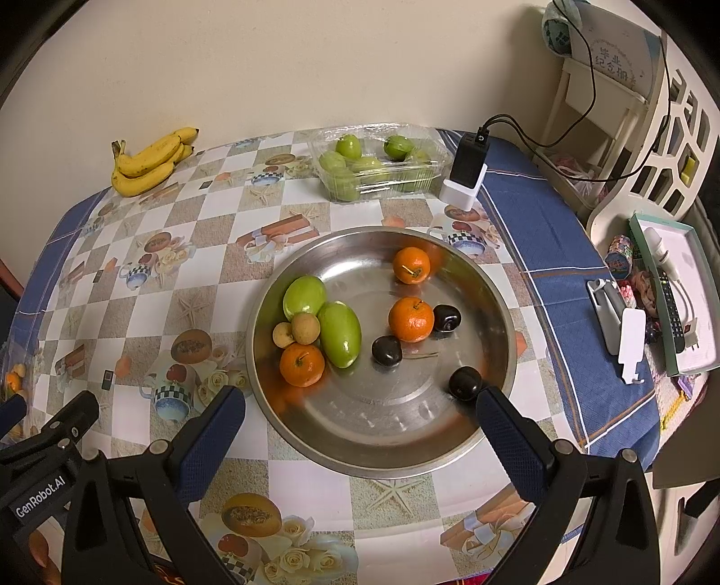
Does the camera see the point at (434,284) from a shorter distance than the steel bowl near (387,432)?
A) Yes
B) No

B) No

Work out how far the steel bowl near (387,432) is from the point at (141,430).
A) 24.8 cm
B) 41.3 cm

A) 24.8 cm

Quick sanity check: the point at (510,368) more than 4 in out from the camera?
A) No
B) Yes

B) Yes

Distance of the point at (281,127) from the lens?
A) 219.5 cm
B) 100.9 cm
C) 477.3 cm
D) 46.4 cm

D) 46.4 cm

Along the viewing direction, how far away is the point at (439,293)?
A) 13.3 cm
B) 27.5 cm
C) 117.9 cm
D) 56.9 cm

B) 27.5 cm

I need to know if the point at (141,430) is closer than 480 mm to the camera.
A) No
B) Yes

B) Yes

